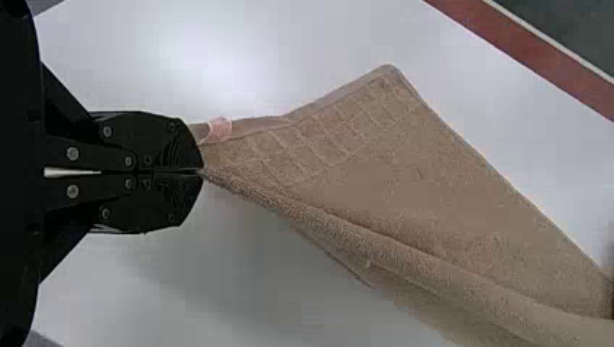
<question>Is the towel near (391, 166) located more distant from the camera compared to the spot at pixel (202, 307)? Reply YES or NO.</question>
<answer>YES.</answer>
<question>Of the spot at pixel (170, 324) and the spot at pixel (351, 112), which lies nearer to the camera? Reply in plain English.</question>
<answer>Should be the spot at pixel (170, 324).</answer>
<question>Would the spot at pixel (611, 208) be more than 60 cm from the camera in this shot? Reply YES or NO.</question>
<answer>NO.</answer>
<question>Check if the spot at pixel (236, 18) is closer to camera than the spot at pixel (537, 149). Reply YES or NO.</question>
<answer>YES.</answer>
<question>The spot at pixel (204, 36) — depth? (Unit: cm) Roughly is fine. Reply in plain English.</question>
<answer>The spot at pixel (204, 36) sits about 33 cm away.</answer>
